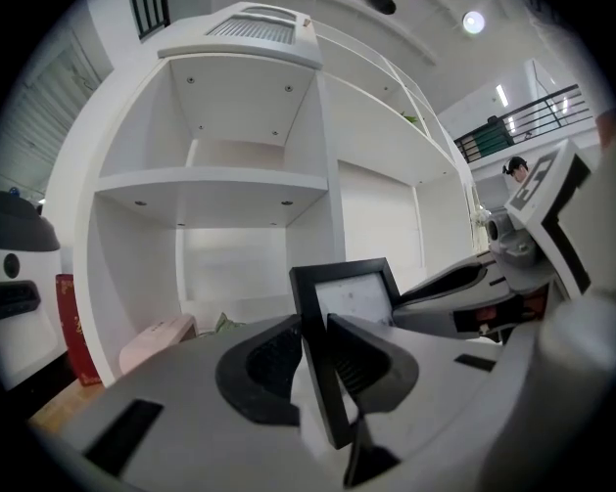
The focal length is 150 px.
From where the picture was taken, the surface at (201, 129) is about 254 mm away.
When the surface at (347, 142) and the surface at (426, 169) are compared by distance to the camera, the closer is the surface at (347, 142).
The surface at (267, 153) sits deeper in the scene than the surface at (193, 335), by 232 mm.
